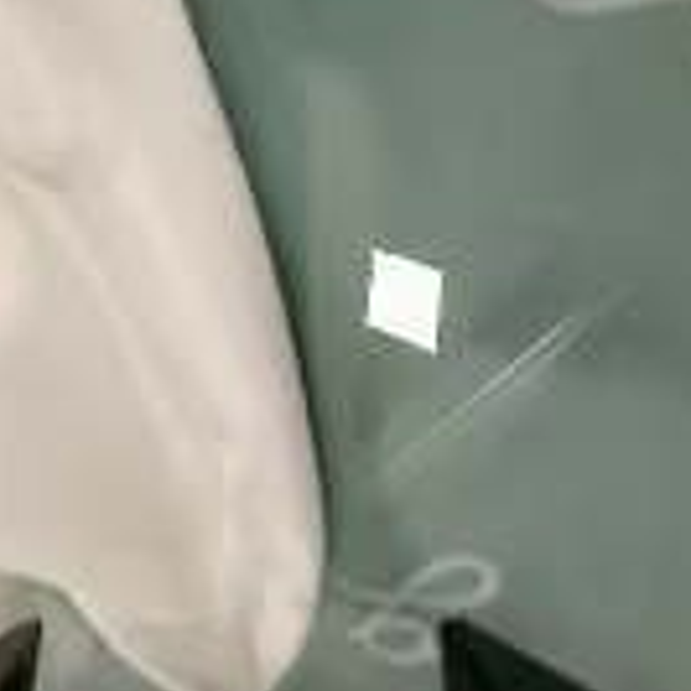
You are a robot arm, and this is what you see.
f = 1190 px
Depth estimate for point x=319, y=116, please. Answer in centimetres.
17.0 cm

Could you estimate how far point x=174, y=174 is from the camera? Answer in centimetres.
18.8 cm

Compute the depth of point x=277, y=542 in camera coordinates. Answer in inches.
8.4 in

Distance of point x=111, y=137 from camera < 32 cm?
Yes

